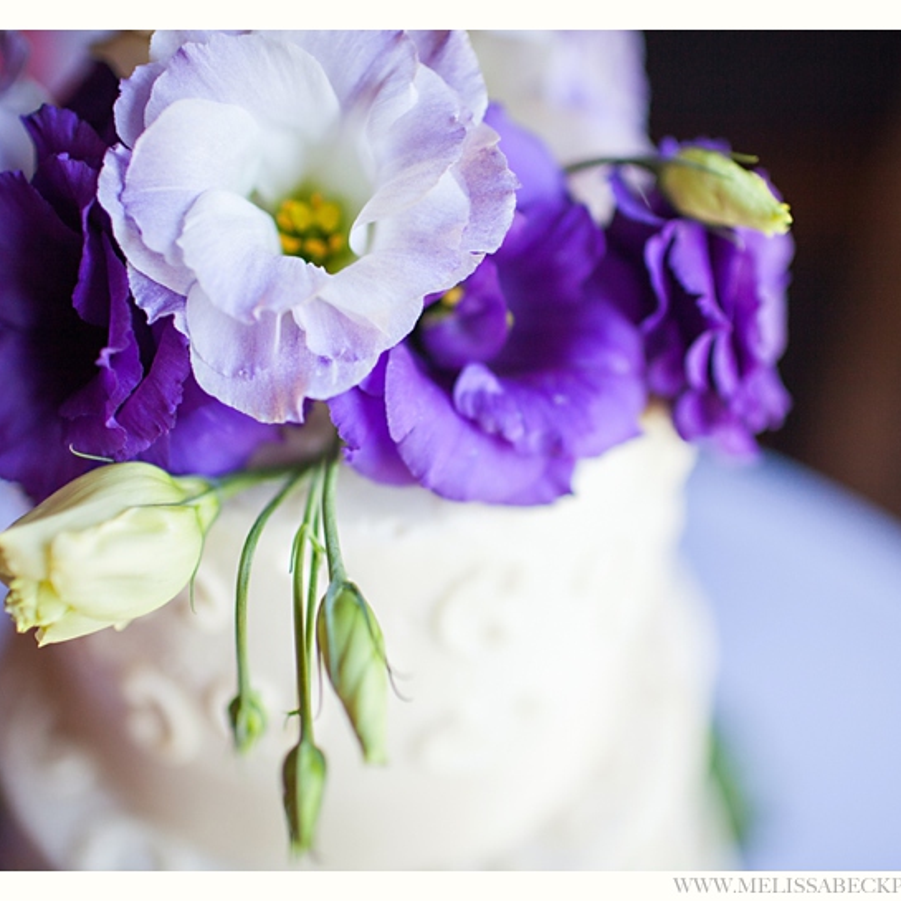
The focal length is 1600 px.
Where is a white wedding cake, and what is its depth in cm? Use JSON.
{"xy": [471, 715], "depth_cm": 35.2}
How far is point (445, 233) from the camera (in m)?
0.271
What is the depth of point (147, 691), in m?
0.344
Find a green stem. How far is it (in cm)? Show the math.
Location: (245, 581)
Endpoints: (240, 703), (291, 470)
Span in the image = sqrt((291 - 240)**2 + (703 - 470)**2) = 239 px
Actual span ~ 4.2 cm
Depth = focal length * actual span / span in the image = 1600 * 4.2 / 239 = 28.1 cm
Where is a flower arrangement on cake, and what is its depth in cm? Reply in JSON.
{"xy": [321, 316], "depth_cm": 26.9}
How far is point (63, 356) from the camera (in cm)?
29.5
